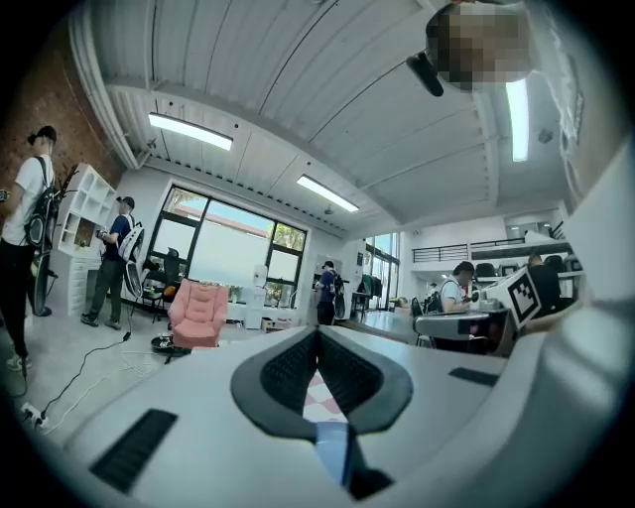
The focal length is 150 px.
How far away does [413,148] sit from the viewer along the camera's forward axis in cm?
149.2

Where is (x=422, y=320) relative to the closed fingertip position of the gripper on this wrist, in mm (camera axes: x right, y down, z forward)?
(142, 43, 64)

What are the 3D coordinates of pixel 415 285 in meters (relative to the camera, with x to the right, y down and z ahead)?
(3.846, 1.257, 5.105)

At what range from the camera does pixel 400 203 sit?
9.017 feet

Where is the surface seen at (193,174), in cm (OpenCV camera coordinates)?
(-254.6, -164.9, 237.8)

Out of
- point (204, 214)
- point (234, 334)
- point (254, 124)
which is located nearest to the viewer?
point (254, 124)

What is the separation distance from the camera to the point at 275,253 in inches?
148.49

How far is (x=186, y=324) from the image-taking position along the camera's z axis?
1.218m

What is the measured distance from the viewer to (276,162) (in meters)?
2.190

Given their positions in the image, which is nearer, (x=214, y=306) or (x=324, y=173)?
(x=214, y=306)

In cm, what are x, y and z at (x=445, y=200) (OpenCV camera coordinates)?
(249.0, -100.1, 224.1)

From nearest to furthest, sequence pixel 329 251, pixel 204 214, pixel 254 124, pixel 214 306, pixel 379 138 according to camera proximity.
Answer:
pixel 254 124 → pixel 379 138 → pixel 214 306 → pixel 204 214 → pixel 329 251

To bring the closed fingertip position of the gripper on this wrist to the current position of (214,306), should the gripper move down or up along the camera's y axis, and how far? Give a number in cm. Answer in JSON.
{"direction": "down", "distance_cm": 64.9}

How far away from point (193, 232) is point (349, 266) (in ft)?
14.530

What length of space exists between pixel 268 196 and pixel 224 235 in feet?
4.448

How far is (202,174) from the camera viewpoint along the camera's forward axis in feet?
8.168

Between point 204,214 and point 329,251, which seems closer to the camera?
point 204,214

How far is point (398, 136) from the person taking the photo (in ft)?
4.591

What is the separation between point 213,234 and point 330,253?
10.312 feet

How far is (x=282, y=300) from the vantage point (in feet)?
12.326

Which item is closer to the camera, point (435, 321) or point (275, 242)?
point (435, 321)

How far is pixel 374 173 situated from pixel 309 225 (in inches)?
91.23

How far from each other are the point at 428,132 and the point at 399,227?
7.580 feet

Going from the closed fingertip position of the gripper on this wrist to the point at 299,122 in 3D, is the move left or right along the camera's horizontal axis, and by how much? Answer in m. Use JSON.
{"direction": "left", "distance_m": 0.213}

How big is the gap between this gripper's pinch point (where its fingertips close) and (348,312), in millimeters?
4295

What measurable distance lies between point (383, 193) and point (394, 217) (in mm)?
673

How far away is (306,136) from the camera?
166.0 centimetres
